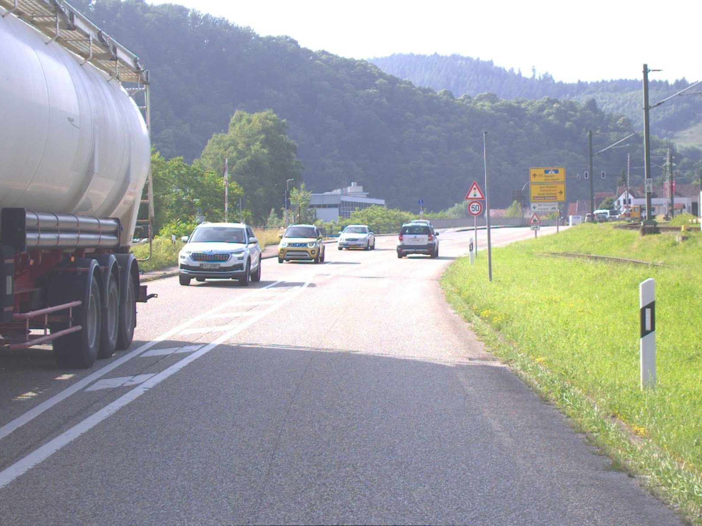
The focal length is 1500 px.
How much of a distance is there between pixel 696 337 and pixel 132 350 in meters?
6.62

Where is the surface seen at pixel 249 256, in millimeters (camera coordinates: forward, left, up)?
(39902, 2701, 171)

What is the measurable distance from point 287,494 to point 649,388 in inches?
176

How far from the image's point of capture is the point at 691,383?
12492 millimetres

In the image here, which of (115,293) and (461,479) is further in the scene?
(115,293)

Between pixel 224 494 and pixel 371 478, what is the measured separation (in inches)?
39.3

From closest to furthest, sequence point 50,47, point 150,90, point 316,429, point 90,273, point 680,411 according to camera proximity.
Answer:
point 680,411 < point 316,429 < point 50,47 < point 90,273 < point 150,90

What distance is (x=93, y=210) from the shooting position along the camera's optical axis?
664 inches

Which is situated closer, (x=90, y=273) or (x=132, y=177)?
(x=90, y=273)

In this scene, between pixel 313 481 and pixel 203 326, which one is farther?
pixel 203 326

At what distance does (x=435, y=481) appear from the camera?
9.17 meters

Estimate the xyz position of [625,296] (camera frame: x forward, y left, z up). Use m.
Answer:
(25.10, -4.58, -0.56)

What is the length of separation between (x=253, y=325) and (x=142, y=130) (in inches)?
189

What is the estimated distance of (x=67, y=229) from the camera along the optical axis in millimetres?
14644

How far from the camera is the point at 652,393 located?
11.6 meters

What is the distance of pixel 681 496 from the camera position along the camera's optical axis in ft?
27.3

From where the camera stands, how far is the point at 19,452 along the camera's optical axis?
32.7 feet

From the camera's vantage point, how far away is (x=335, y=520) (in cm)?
777

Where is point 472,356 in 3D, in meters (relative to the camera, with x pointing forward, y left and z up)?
(17.94, -1.45, -1.10)

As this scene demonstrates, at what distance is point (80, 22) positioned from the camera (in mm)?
16033

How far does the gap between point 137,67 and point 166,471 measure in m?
12.2

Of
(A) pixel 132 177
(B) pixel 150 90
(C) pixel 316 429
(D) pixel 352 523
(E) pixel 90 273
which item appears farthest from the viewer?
(B) pixel 150 90

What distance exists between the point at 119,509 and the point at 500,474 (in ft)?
8.26
